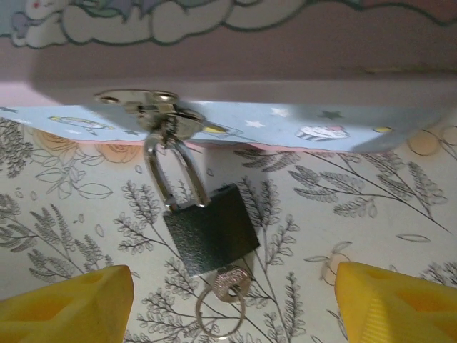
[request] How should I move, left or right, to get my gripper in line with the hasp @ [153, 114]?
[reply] left
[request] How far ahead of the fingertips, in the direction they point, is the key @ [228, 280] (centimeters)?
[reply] 2.1
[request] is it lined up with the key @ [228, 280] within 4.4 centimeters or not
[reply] yes
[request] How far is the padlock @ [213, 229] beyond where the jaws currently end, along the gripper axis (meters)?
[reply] 0.018
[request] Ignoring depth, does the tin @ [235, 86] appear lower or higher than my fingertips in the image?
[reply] higher
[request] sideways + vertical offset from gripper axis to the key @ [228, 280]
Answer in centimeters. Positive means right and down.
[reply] (-0.2, 2.3)
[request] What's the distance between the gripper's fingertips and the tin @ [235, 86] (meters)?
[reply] 0.063
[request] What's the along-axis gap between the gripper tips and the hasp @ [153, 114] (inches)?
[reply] 0.5
